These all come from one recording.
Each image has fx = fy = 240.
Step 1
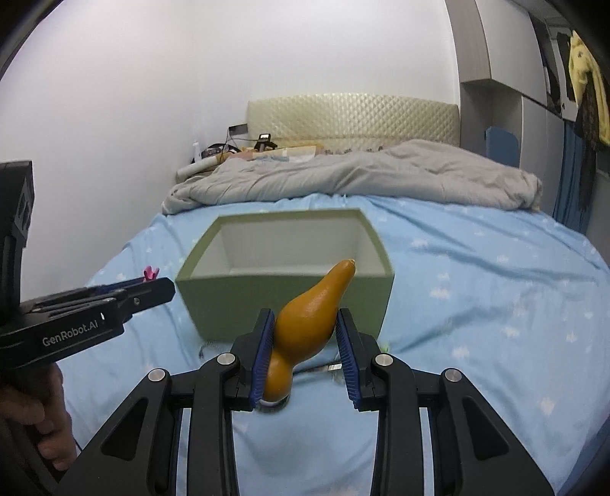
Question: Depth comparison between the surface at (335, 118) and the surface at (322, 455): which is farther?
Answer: surface at (335, 118)

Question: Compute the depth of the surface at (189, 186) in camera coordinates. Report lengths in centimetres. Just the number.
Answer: 77.2

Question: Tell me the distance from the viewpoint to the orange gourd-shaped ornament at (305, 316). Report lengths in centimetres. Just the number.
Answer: 10.2

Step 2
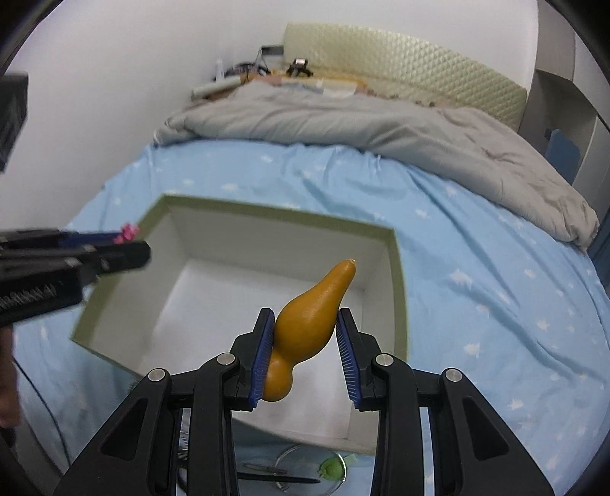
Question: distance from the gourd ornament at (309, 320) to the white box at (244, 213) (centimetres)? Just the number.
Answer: 14.2

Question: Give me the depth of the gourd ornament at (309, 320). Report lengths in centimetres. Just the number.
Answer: 10.1

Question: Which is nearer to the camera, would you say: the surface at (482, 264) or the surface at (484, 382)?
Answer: surface at (484, 382)

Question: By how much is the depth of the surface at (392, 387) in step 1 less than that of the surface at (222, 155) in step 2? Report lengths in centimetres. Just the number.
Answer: 44.5

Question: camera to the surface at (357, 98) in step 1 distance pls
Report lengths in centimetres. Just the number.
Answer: 144.0

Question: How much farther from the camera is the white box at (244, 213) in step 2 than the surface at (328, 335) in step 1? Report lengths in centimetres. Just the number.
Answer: 10.7

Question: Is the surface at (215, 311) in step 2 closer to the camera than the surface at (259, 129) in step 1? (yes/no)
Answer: yes

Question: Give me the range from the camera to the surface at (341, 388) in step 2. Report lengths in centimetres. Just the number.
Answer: 20.0

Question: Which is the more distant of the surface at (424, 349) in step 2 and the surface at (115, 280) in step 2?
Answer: surface at (424, 349) in step 2

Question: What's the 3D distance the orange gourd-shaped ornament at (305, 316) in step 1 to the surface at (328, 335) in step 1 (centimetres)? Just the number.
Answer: 1.6

